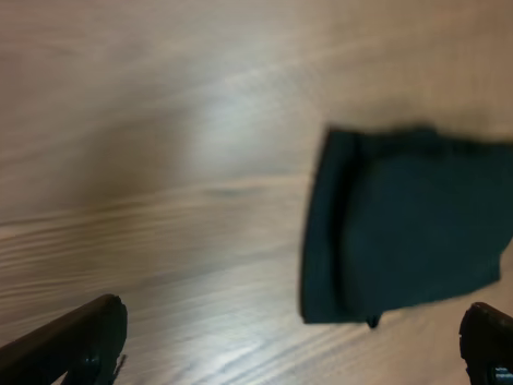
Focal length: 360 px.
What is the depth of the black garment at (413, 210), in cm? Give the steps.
Real span ~ 17.5 cm
Edges: (413, 130), (413, 304)
Apparent span = 304 - 130 = 174 px
Depth = focal length * real span / apparent span = 360 * 17.5 / 174 = 36.2 cm
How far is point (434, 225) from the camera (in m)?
0.35
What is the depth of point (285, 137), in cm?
31.2
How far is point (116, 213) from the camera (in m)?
0.28
